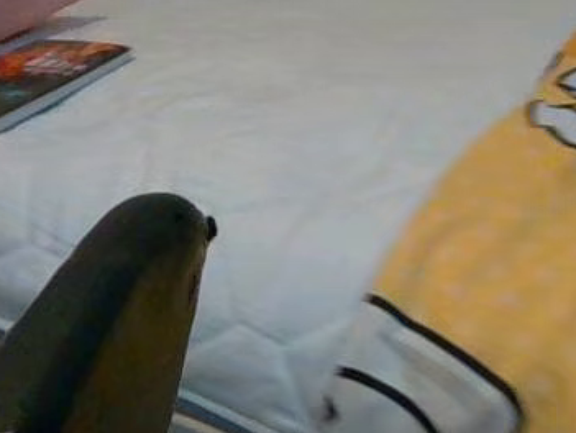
Give me the depth of the point at (x=250, y=261).
(A) 256 millimetres
(B) 439 millimetres
B

Estimate how far from the lens the point at (x=409, y=419) is.
(A) 352 millimetres
(B) 97 millimetres
(C) 184 millimetres
A

Distance between the point at (x=258, y=307) and the point at (x=309, y=171) please
(A) 338 millimetres
(B) 135 millimetres
(C) 85 millimetres
(D) 214 millimetres
B

